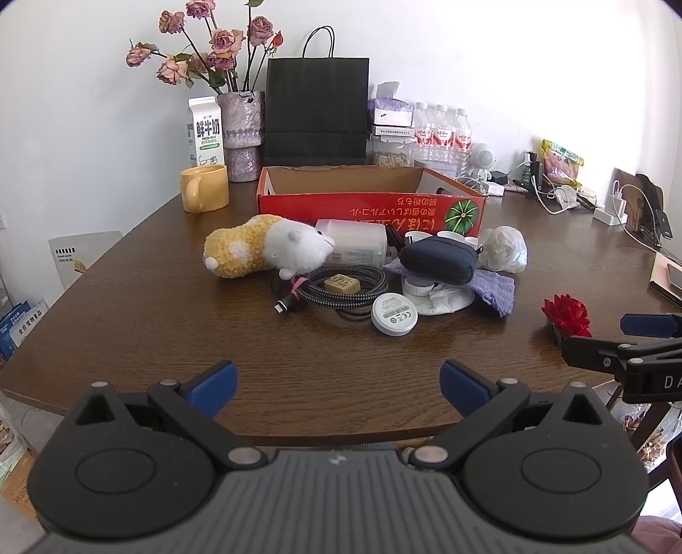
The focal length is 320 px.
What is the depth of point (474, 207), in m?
0.430
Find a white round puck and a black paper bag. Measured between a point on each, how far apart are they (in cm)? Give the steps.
White round puck: at (393, 314), depth: about 26.7 cm
Black paper bag: at (318, 111), depth: about 69.1 cm
Gap in the image plane: about 45.5 cm
Depth gap = 69.1 - 26.7 = 42.4 cm
Total distance = sqrt(gap in the image plane^2 + depth gap^2) = sqrt(45.5^2 + 42.4^2) = 62.2 cm
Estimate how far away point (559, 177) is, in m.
0.844
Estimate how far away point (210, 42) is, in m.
0.500
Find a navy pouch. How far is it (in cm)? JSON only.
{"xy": [439, 260], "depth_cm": 26.9}
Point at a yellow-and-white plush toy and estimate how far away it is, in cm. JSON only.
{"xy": [264, 252], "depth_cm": 31.5}
